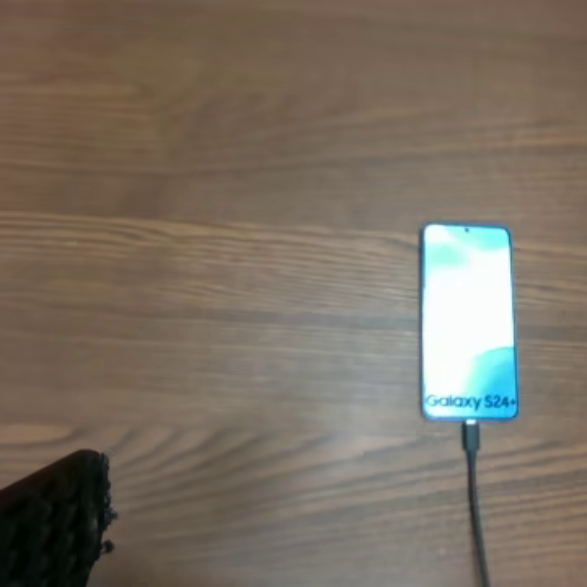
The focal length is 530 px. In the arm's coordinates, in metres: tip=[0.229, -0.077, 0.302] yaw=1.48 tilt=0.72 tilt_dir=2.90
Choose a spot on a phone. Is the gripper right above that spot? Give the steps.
Phone: pixel (470, 369)
Going straight down, the gripper lands at: (308, 444)
Error right in the image ~ 0.124 m
Error up in the image ~ 0.057 m
Image right, in the arm's axes = (cos(yaw), sin(yaw)) = (cos(1.48), sin(1.48)) = (0.091, 0.996)
Image up, in the arm's axes = (-sin(yaw), cos(yaw)) = (-0.996, 0.091)
Move = error right * image right + error up * image up = 0.124 * (0.091, 0.996) + 0.057 * (-0.996, 0.091) = (-0.045, 0.129) m
New position = tip + move = (0.229, -0.077) + (-0.045, 0.129) = (0.184, 0.052) m
Distance to move = sqrt((-0.045)**2 + 0.129**2) = 0.137 m
Lined up (within 0.02 m)? 0.137 >= 0.02, so no
